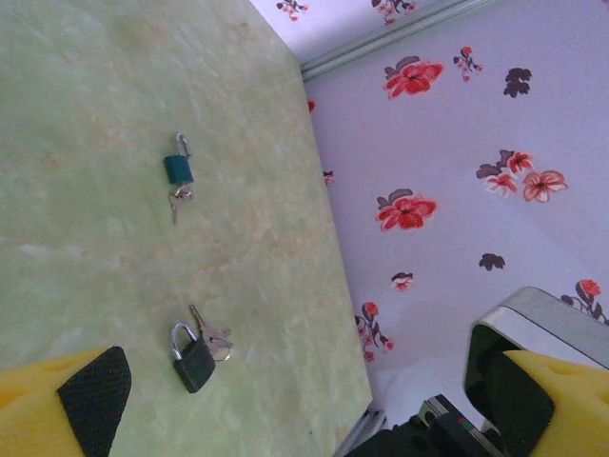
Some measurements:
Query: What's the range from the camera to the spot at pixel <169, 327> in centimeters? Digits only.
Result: 28.6
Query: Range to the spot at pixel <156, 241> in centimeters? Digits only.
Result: 29.7
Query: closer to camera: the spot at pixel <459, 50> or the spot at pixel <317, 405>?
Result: spot at pixel <317, 405>
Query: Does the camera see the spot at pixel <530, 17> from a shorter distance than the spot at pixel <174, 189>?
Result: No
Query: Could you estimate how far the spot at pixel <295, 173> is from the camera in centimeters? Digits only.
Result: 61.7
